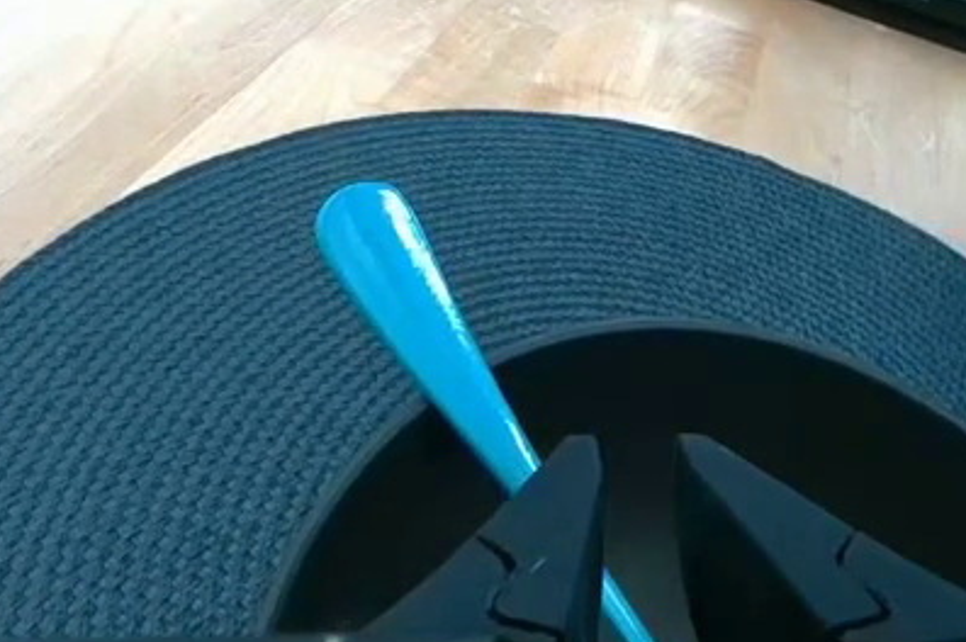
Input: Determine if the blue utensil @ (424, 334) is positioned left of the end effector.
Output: yes
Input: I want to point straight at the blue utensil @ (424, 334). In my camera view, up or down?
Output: up
